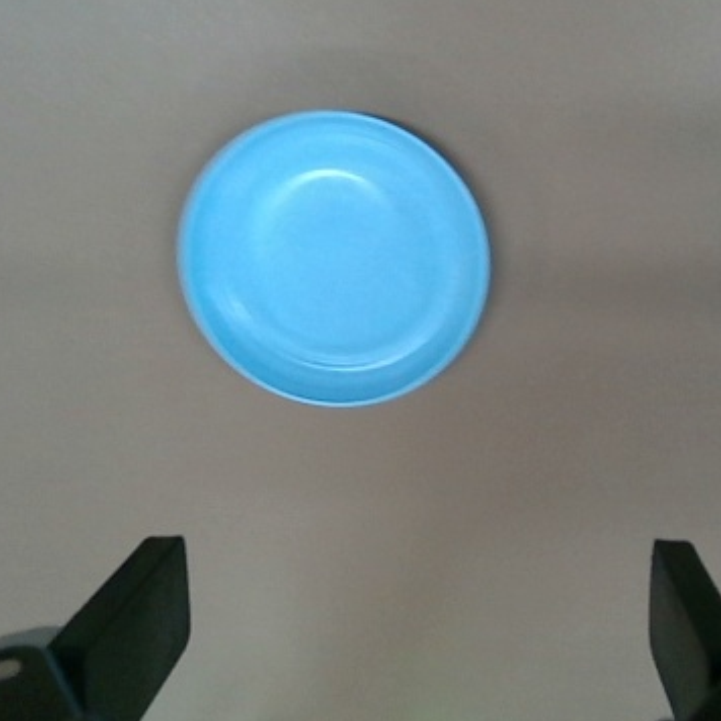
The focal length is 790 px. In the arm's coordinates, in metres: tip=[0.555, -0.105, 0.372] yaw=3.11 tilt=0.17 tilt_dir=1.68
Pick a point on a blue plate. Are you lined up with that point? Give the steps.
Blue plate: pixel (335, 256)
Where the gripper would land: (437, 237)
Offset right in the image ≈ -0.070 m
Offset up in the image ≈ -0.011 m
Image right, in the arm's axes = (cos(yaw), sin(yaw)) = (cos(3.11), sin(3.11)) = (-1.000, 0.032)
Image up, in the arm's axes = (-sin(yaw), cos(yaw)) = (-0.032, -1.000)
Move = offset right × image right + offset up × image up = -0.070 × (-1.000, 0.032) + (-0.011) × (-0.032, -1.000) = (0.070, 0.009) m
New position = tip + move = (0.555, -0.105) + (0.070, 0.009) = (0.625, -0.096) m
Distance to move = √(0.070² + 0.009²) = 0.071 m
Lined up (within 0.02 m)? 0.071 ≥ 0.02, so no
